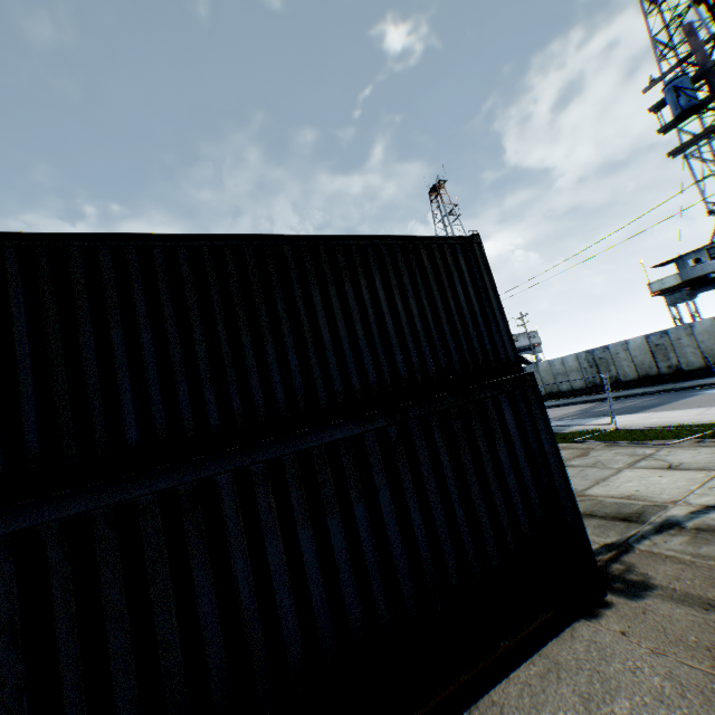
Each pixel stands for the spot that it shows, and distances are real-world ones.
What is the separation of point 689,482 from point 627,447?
3.93 metres

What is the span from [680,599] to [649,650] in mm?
1045

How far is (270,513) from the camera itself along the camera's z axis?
3.25 meters

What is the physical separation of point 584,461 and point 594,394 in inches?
766

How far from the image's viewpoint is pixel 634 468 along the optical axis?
29.7 ft

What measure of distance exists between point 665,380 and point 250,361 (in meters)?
28.7

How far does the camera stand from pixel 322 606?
10.6 feet

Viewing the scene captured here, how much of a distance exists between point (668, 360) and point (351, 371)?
27.0 m

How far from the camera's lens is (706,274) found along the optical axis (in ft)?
77.7

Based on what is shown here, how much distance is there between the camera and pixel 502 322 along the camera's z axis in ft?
23.5

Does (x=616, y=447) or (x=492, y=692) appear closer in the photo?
(x=492, y=692)

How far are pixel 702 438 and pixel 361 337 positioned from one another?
36.6 ft

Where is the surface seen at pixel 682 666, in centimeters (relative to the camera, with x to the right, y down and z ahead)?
(308, 293, 339)

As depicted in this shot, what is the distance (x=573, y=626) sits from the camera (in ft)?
13.9

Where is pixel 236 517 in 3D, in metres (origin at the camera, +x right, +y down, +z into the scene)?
(-1.06, 1.40, 3.12)

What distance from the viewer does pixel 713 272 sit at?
23.4m

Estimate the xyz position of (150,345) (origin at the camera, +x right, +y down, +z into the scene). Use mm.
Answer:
(-2586, -146, 4461)

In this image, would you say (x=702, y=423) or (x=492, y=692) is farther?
(x=702, y=423)

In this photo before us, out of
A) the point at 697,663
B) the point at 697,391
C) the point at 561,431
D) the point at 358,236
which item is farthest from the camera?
the point at 697,391

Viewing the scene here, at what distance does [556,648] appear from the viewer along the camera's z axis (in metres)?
3.98

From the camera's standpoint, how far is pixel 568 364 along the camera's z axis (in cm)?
2920

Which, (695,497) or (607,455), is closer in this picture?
(695,497)

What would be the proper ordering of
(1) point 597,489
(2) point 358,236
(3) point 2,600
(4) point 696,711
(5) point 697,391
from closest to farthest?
(3) point 2,600 < (4) point 696,711 < (2) point 358,236 < (1) point 597,489 < (5) point 697,391
